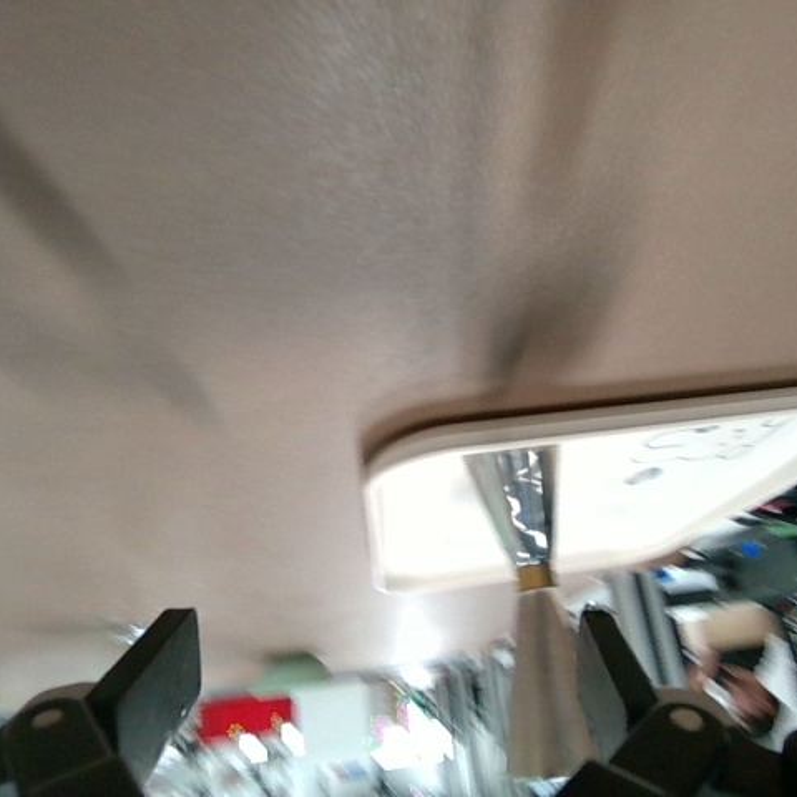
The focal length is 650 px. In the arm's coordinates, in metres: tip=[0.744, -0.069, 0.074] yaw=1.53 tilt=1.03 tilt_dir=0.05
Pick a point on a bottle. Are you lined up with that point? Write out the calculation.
Bottle: at (532, 550)
Spot straight below the gripper: (355, 386)
Error right in the picture ≈ 0.057 m
Error up in the picture ≈ -0.078 m
Picture right, in the arm's axes = (cos(yaw), sin(yaw)) = (cos(1.53), sin(1.53)) = (0.041, 0.999)
Picture up, in the arm's axes = (-sin(yaw), cos(yaw)) = (-0.999, 0.041)
Move = error right × picture right + error up × picture up = 0.057 × (0.041, 0.999) + (-0.078) × (-0.999, 0.041) = (0.080, 0.054) m
Target = tip + move = (0.744, -0.069) + (0.080, 0.054) = (0.824, -0.015) m
Distance to move = √(0.080² + 0.054²) = 0.097 m
Lined up (within 0.02 m)? 0.097 ≥ 0.02, so no
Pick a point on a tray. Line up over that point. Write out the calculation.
Tray: at (440, 532)
Spot straight below the gripper: (355, 386)
Error right in the picture ≈ 0.029 m
Error up in the picture ≈ -0.195 m
Picture right, in the arm's axes = (cos(yaw), sin(yaw)) = (cos(1.53), sin(1.53)) = (0.041, 0.999)
Picture up, in the arm's axes = (-sin(yaw), cos(yaw)) = (-0.999, 0.041)
Move = error right × picture right + error up × picture up = 0.029 × (0.041, 0.999) + (-0.195) × (-0.999, 0.041) = (0.196, 0.021) m
Target = tip + move = (0.744, -0.069) + (0.196, 0.021) = (0.940, -0.048) m
Distance to move = √(0.196² + 0.021²) = 0.197 m
Lined up to begin with (within 0.02 m)? 0.197 ≥ 0.02, so no
